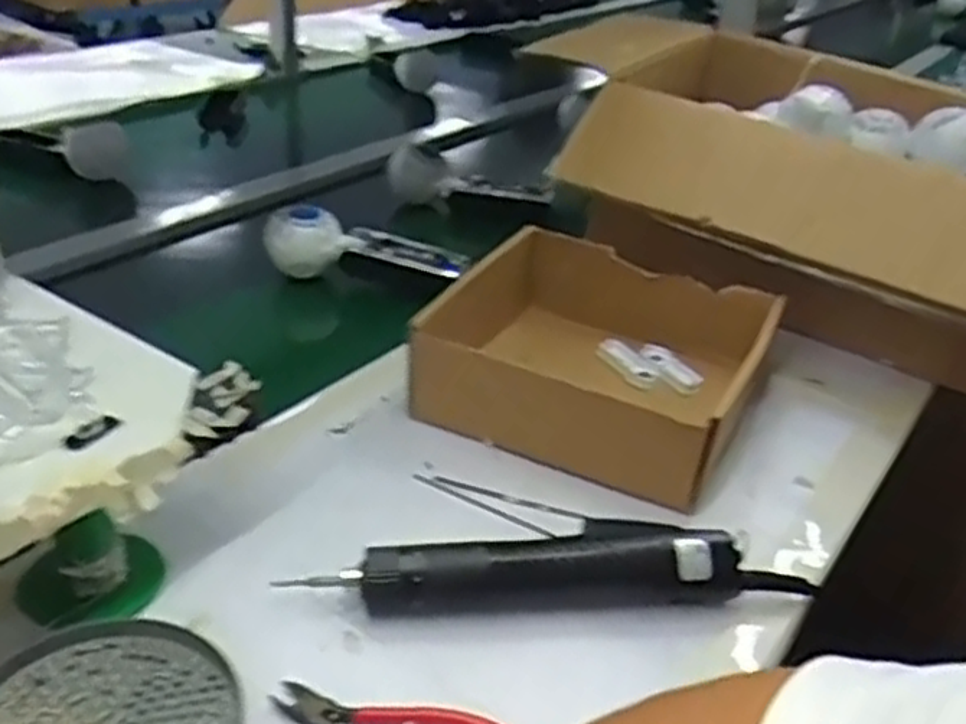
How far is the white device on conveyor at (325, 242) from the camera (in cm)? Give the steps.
Edge pixels: (268, 257), (468, 258)
Physical size across the view ≈ 17.0 cm
Size in the image = √((468 - 268)² + (258 - 257)²) = 200 px
Focal length ≈ 940 px
Distance from the camera = focal length · physical size / size in the image = 940 · 17.0 / 200 = 79.9 cm
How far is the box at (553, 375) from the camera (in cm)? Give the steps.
Edge pixels: (420, 310), (742, 416)
Physical size across the view ≈ 23.4 cm
Size in the image = √((742 - 420)² + (416 - 310)²) = 339 px
Distance from the camera = focal length · physical size / size in the image = 940 · 23.4 / 339 = 64.9 cm
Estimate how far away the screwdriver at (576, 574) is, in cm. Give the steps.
Edge pixels: (279, 588), (763, 570)
Physical size across the view ≈ 24.7 cm
Size in the image = √((763 - 279)² + (588 - 570)²) = 484 px
Distance from the camera = focal length · physical size / size in the image = 940 · 24.7 / 484 = 48.0 cm
